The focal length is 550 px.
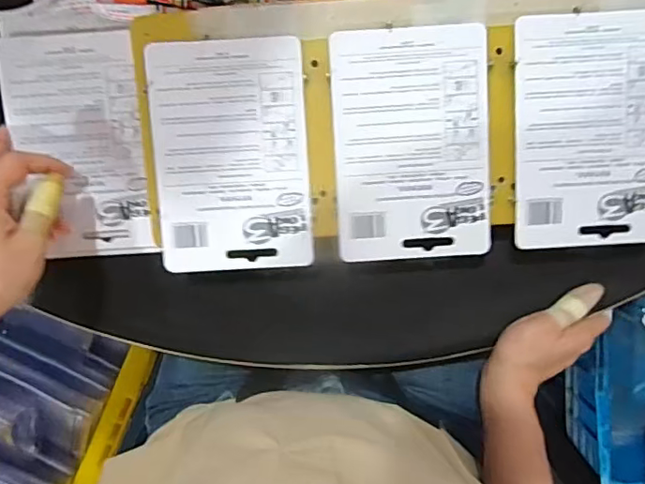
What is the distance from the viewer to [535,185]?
0.397m

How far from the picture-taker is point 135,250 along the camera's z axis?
0.438 m

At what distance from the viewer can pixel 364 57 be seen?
38.8 cm

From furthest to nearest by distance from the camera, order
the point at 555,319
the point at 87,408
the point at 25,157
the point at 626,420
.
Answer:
the point at 626,420, the point at 87,408, the point at 555,319, the point at 25,157

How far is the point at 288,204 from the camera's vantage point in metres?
0.402

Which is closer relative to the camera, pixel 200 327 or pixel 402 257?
pixel 402 257

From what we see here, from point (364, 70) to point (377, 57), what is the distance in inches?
0.51

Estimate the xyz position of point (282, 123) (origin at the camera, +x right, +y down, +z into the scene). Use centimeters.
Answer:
(-2.9, -8.6, 39.4)

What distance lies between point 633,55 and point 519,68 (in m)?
0.082

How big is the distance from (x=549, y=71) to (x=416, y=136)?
104 millimetres

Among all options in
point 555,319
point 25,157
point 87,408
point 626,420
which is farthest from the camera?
point 626,420

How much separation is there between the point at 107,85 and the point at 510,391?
39.6 centimetres

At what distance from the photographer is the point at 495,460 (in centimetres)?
42.8

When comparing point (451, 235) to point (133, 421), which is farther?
point (133, 421)

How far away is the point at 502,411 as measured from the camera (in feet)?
1.422

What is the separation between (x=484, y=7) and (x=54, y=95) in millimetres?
325

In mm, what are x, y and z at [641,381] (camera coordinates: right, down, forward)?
(453, 197, 773)

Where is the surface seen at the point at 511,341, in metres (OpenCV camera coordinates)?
(0.153, 0.081, 0.442)

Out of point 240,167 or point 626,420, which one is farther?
point 626,420

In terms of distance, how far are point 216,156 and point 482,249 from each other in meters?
0.208

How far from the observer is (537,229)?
401 mm

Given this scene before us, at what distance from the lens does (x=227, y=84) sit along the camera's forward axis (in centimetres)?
39.1

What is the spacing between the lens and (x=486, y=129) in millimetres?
394
